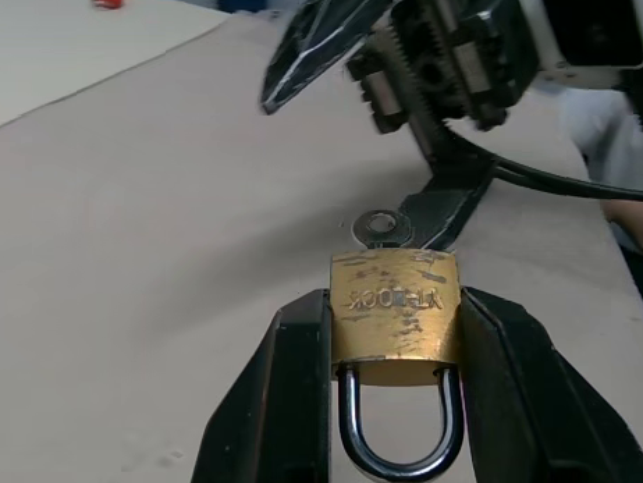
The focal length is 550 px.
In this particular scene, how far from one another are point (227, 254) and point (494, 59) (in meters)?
0.15

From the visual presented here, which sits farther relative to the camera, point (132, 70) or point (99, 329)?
point (132, 70)

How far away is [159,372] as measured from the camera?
196 millimetres

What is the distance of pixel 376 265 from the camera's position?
97 mm

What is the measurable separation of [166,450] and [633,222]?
81.4 cm

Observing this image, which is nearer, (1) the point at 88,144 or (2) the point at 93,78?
(1) the point at 88,144

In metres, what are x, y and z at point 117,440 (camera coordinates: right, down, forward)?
(-0.064, 0.063, 0.170)

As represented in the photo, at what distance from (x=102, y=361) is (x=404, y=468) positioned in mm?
148

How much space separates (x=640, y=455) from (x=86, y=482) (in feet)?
0.49

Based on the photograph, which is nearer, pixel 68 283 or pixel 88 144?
pixel 68 283

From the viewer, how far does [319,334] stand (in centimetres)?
8.0

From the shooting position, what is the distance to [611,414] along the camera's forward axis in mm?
64

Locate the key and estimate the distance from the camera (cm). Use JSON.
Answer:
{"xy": [382, 227], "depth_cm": 11.6}

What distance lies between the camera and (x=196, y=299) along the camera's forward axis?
0.23 metres

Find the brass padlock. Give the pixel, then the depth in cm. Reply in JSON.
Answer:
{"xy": [395, 323], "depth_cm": 8.8}

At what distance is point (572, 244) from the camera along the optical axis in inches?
13.10

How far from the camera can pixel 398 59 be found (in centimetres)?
20.2

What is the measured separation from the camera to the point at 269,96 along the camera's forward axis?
5.51 inches

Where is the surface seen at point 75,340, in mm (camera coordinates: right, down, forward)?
(-90, 37, 202)
